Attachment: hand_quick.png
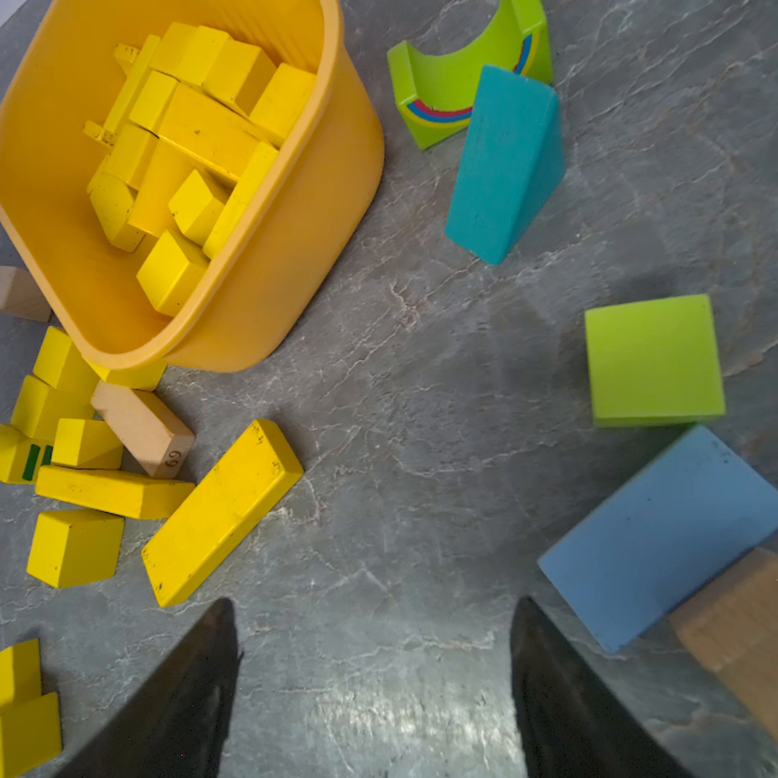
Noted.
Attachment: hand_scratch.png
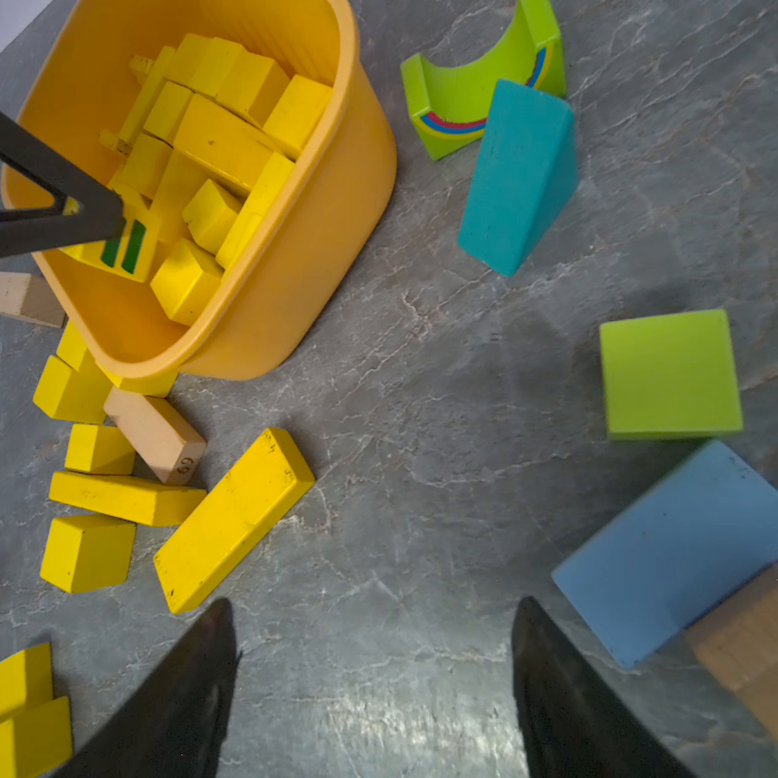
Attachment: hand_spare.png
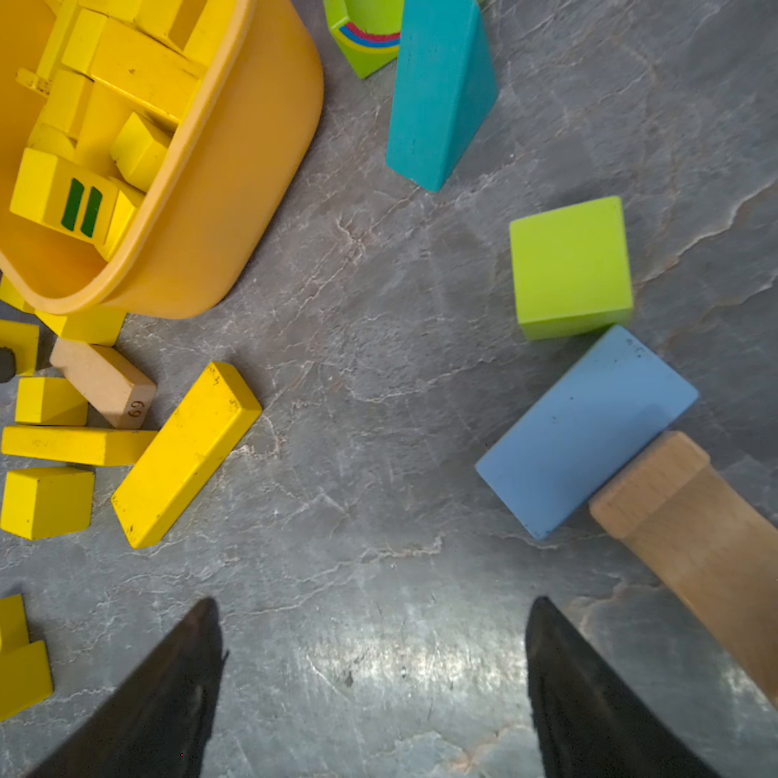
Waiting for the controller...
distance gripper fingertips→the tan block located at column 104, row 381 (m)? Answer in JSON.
{"value_m": 0.203}

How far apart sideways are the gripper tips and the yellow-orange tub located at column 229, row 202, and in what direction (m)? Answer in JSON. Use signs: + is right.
{"right_m": -0.057}

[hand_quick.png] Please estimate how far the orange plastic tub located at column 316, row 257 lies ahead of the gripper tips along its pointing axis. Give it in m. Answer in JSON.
{"value_m": 0.126}

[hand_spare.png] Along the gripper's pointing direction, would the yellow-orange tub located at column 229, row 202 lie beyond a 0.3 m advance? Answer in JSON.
{"value": false}

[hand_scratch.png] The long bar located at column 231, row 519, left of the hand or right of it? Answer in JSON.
{"value": "left"}

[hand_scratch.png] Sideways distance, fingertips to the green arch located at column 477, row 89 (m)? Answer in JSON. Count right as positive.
{"right_m": 0.044}

